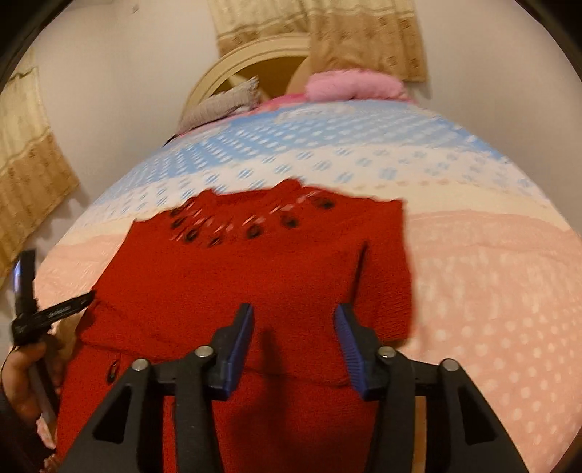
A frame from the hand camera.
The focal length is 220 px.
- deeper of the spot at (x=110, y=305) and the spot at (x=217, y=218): The spot at (x=217, y=218)
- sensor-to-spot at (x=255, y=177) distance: 14.7 in
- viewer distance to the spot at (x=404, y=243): 7.0 in
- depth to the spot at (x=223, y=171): 16.7 in
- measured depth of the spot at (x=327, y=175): 13.0 in
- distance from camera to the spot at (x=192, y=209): 12.5 in
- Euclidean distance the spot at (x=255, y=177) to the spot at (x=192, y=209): 4.8 in
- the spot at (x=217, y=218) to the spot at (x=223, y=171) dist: 7.4 in
